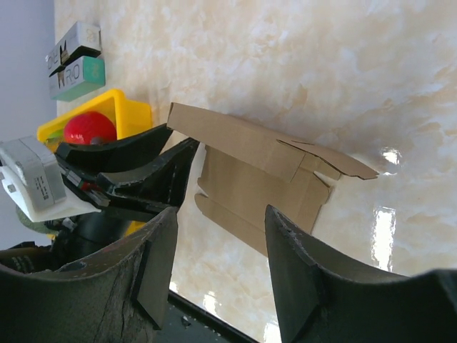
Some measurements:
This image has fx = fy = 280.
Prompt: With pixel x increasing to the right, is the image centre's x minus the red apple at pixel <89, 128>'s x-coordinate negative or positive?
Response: positive

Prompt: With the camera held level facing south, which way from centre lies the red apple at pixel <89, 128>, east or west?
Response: east

